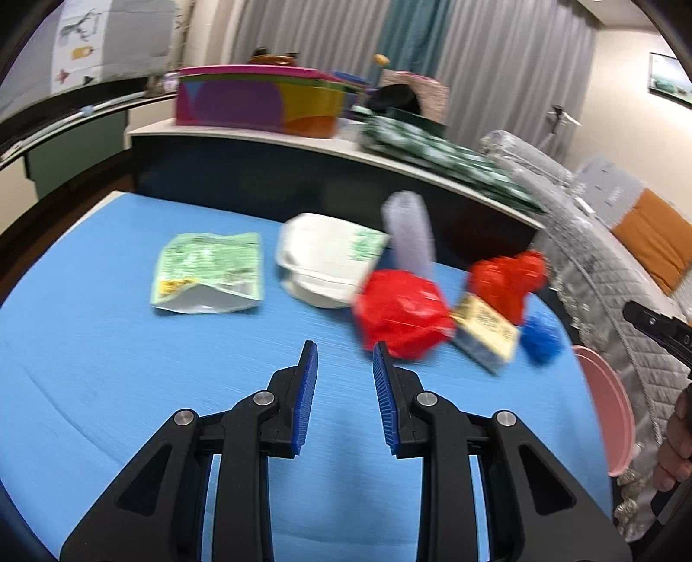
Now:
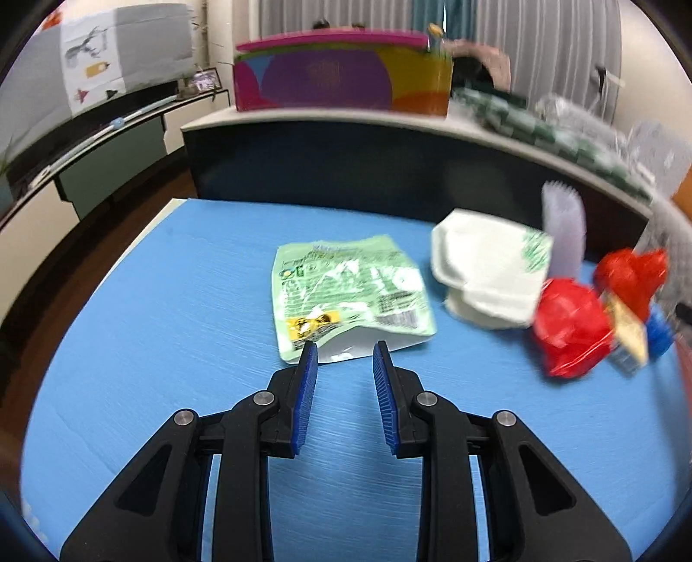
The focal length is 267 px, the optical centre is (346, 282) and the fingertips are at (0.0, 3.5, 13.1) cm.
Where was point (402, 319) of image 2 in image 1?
[239, 287]
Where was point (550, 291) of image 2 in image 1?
[380, 279]
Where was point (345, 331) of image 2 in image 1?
[194, 289]
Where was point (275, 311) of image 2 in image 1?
[155, 275]
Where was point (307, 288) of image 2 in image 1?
[181, 261]
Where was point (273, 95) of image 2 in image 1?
[199, 114]
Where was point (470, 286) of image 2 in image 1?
[301, 270]
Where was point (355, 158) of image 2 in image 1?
[245, 170]
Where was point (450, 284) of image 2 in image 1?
[286, 267]
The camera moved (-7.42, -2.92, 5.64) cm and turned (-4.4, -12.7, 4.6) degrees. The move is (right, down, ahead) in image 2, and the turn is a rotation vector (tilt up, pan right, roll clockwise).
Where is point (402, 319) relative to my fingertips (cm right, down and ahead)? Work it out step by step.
Same point in image 1: (239, 287)
Lens distortion: too large to triangulate
Depth by eye ≈ 16.1 cm
Right of the camera = (x - centre x) × depth / focal length = (402 - 346) × 16.1 / 267 = 3.4 cm
Down from the camera = (y - centre y) × depth / focal length = (319 - 282) × 16.1 / 267 = 2.2 cm
Offset = (right, down, depth) - fingertips = (3.4, 2.2, 16.1) - (0.0, 3.5, 13.1) = (3.4, -1.3, 3.0) cm
Would closing now pinch that exact spot? no
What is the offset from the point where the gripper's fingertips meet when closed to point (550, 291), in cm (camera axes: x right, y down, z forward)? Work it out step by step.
Same point in image 1: (380, 279)
Lens distortion: too large to triangulate
Depth by eye ≈ 15.2 cm
Right of the camera ≈ 14.9 cm
Down from the camera ≈ 0.7 cm
Offset = (right, down, depth) - fingertips = (14.9, 0.7, 15.2) - (0.0, 3.5, 13.1) = (14.9, -2.8, 2.1) cm
Would closing now pinch that exact spot? no
